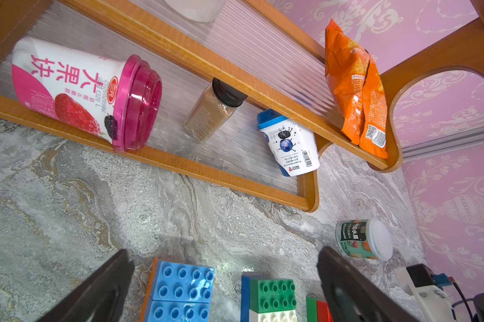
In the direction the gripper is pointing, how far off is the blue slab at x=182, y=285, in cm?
Still 5.7 cm.
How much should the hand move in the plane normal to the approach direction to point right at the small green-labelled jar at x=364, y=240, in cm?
To line the gripper up with the small green-labelled jar at x=364, y=240 in its own frame, it should move 25.7 cm to the right and 21.8 cm down.
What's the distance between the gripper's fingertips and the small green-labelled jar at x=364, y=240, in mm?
The fingertips are 384 mm from the small green-labelled jar at x=364, y=240.
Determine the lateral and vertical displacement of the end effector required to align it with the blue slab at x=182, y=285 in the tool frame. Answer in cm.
Aligning the claw with the blue slab at x=182, y=285 in gripper coordinates takes 4.6 cm to the left and 12.5 cm down.
